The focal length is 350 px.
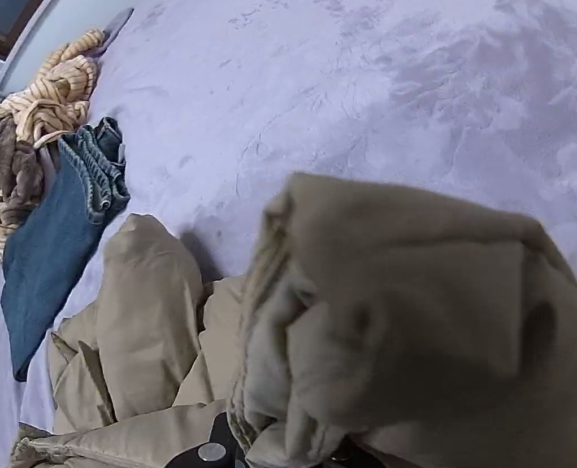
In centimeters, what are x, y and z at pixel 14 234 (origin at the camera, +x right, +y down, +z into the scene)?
(-53.8, -2.6, 53.1)

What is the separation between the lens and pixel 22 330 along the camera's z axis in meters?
0.473

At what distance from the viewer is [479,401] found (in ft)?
0.224

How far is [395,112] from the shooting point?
0.205 m

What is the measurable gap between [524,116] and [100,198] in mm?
449

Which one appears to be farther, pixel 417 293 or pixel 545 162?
pixel 545 162

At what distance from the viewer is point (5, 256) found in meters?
0.530

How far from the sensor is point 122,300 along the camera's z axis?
18.3 centimetres

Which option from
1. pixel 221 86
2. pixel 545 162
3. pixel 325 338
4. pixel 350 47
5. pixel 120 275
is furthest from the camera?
pixel 221 86

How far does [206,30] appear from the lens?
0.498 m

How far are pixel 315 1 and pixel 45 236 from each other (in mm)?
541

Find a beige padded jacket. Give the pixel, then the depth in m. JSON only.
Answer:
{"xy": [421, 319], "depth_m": 0.069}

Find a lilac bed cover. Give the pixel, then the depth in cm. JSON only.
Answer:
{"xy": [394, 53], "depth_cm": 22.7}

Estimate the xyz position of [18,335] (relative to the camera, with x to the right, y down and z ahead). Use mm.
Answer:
(-505, 165, 482)

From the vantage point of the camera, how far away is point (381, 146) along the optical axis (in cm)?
20.2

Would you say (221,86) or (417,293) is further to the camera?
(221,86)

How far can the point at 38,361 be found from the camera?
44.0 cm

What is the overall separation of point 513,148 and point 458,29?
0.368 ft

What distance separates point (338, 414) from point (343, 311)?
21 millimetres
